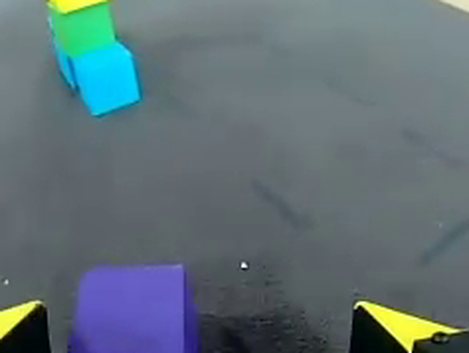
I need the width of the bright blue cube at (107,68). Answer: Close to 3.2 centimeters.
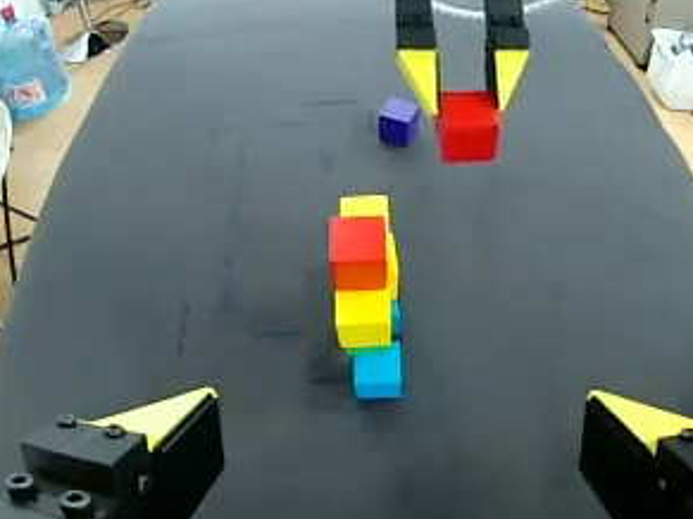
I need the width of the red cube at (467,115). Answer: Close to 3.2 centimeters.
